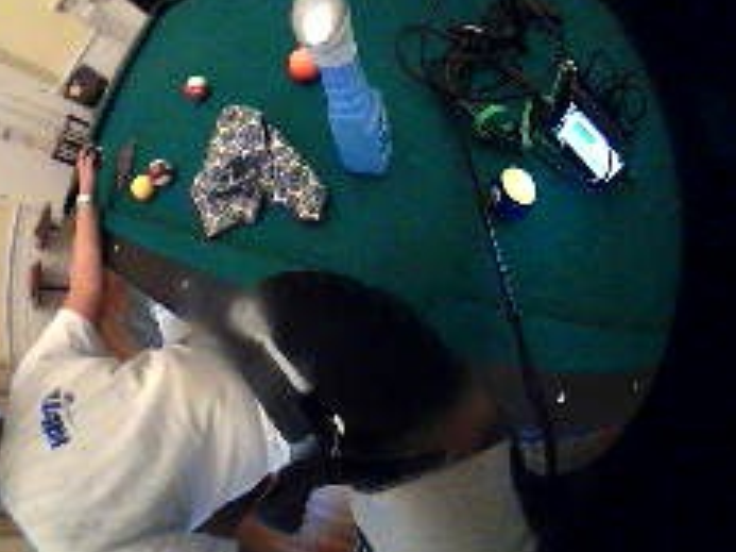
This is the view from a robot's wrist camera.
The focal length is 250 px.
Operator: Work out which of the spot at x=97, y=189 and the spot at x=78, y=317 is closer to the camera.
Robot: The spot at x=78, y=317 is the nearer one.
Operator: What's the distance from my viewpoint to the spot at x=243, y=269 (meters)?
Robot: Close to 0.314 m.
Operator: What's the spatial distance between the spot at x=243, y=269 and the spot at x=97, y=189 (meters)?
Robot: Best guess: 0.584 m.
Operator: The spot at x=278, y=126 — depth (meters)?
Robot: About 0.353 m from the camera.
